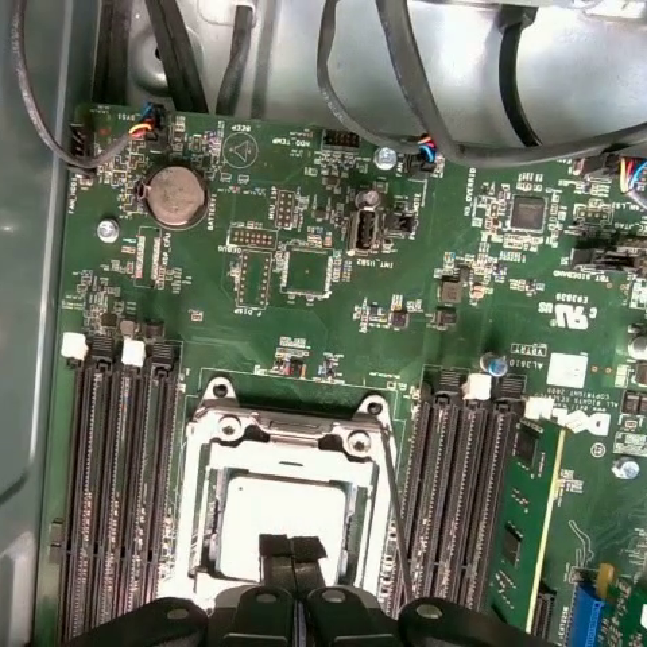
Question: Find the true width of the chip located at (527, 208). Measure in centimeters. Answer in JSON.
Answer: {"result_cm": 1.2}

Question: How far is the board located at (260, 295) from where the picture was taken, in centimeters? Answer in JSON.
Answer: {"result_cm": 19.1}

